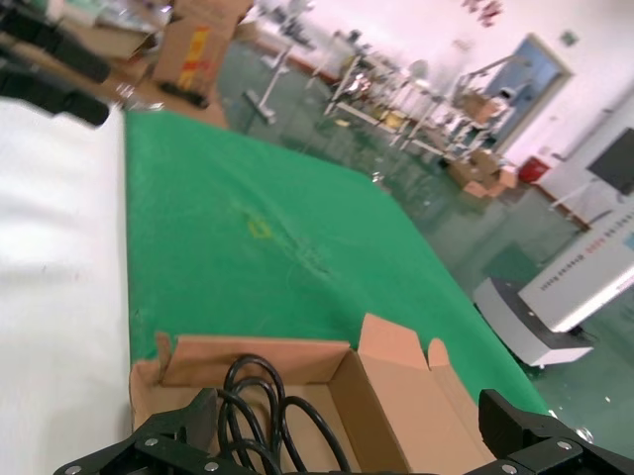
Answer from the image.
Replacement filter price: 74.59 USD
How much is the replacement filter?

The replacement filter costs 74.59 USD.

Give an estimate of the distance between the point at (337, 417) and the surface at (614, 424). [cm] Answer in a sentence.

The vector from the point at (337, 417) to the surface at (614, 424) has a length of 271.8 cm.

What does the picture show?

A tilted wrist-camera view shows an open cardboard box with a coiled black cable on a green-covered table, with a cluttered room behind it.

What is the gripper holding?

Nothing that can be seen

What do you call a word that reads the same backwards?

A palindrome

